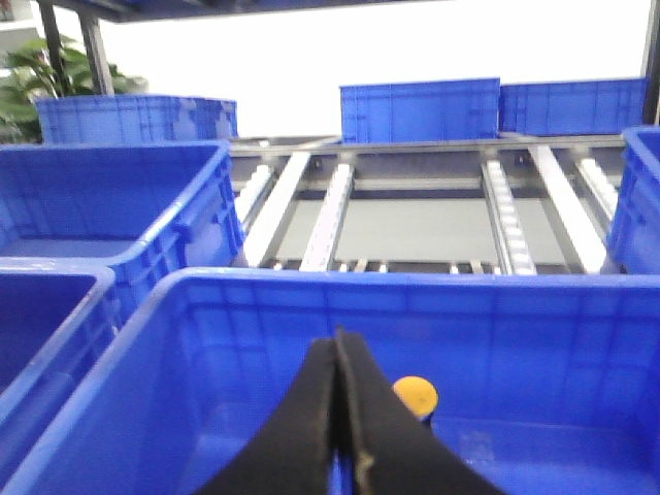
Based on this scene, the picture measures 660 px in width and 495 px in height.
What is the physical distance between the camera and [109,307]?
1.503 ft

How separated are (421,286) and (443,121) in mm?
1053

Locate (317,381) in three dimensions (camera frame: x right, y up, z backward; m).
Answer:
(-0.002, -0.026, -0.091)

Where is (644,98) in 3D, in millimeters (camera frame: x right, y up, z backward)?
(990, 428, -1597)

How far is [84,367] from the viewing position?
0.416m

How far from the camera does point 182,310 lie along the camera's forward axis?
458mm

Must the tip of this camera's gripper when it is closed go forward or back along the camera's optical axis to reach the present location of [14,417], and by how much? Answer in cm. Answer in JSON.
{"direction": "forward", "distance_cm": 22.8}

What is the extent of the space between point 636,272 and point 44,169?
0.847 meters

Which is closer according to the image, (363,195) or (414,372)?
(414,372)

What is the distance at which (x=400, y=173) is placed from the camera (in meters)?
1.088

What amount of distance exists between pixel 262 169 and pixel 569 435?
2.602 ft

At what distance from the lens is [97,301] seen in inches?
17.10

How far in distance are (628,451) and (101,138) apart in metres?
1.509

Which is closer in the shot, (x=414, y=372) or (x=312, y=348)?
(x=312, y=348)

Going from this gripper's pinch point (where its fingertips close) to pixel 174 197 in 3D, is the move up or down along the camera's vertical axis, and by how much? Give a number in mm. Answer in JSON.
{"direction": "up", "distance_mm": 91}

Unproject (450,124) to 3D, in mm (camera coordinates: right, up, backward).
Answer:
(334, 302, -1379)

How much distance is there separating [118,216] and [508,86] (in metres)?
1.325

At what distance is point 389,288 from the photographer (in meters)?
0.422

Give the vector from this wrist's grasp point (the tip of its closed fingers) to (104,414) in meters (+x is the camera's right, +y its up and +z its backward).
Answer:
(-0.156, -0.091, -0.236)

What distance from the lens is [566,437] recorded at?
1.518ft

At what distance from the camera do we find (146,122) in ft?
4.878

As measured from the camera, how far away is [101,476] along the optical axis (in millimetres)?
347

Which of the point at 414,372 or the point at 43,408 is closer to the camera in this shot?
the point at 43,408

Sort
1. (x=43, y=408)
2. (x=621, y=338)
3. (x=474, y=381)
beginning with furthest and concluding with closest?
(x=474, y=381) > (x=621, y=338) > (x=43, y=408)

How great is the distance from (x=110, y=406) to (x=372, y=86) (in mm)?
1180

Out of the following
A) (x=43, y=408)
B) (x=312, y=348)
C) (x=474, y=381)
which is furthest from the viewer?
(x=474, y=381)

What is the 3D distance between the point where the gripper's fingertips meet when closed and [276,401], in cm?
42.5
